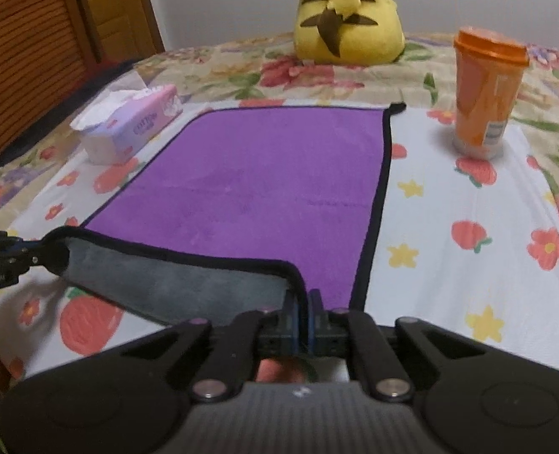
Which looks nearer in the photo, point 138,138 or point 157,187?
point 157,187

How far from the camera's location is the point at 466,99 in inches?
10.03

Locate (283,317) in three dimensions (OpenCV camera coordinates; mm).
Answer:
(1, 30, 102)

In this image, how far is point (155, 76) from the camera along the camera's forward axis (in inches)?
28.85

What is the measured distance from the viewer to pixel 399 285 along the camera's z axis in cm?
20.2

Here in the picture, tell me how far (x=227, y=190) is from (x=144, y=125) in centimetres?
22.1

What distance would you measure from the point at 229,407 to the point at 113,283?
20.0 cm

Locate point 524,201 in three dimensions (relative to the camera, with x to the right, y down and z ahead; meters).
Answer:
(0.232, -0.024, 0.230)

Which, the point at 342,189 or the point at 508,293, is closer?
the point at 508,293

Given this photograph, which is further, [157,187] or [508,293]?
[157,187]

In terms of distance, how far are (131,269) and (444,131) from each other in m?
0.362

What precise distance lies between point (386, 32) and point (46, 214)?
2.214 ft

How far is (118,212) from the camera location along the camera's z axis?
311mm

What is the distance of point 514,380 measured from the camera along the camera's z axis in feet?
0.153

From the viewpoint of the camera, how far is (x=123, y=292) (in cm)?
21.0

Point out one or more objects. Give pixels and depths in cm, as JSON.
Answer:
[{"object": "tall orange plastic cup", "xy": [487, 95], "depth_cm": 22.8}]

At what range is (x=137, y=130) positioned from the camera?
404mm

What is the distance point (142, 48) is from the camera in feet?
5.034
